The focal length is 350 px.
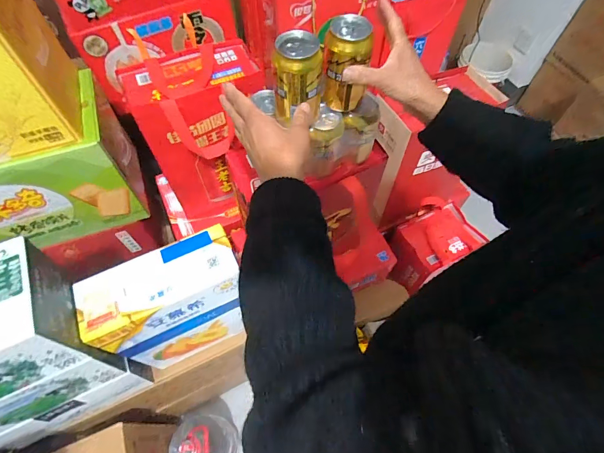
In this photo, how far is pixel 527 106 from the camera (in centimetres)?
198.3

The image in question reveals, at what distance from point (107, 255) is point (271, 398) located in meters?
0.893

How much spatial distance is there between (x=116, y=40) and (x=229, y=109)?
28.19 inches

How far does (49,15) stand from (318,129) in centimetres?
115.3

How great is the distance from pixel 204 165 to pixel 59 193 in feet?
1.043

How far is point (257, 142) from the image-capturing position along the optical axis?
0.357 meters

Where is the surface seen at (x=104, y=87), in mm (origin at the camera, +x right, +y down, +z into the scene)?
(-544, -384, 955)

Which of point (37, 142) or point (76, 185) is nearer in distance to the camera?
point (37, 142)

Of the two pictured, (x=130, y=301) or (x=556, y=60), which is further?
(x=556, y=60)

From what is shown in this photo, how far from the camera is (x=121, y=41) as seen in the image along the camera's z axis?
2.965ft

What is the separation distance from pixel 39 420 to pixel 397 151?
95.4cm

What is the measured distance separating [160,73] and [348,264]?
65.7 cm

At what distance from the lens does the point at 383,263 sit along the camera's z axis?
3.224ft

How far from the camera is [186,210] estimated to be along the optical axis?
3.352 feet

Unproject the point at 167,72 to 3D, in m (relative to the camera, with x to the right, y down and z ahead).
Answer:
(-0.293, -0.334, 0.755)

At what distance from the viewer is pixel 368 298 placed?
41.39 inches

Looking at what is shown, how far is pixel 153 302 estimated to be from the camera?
57.4cm

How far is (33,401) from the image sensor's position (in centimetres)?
59.0

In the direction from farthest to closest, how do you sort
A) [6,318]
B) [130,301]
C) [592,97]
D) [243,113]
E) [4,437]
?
[592,97] > [4,437] > [130,301] > [6,318] > [243,113]

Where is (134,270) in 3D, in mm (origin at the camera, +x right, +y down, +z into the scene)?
(-293, 77, 607)

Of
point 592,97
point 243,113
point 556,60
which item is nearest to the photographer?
point 243,113

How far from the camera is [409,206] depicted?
1.120 metres

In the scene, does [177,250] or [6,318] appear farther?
[177,250]
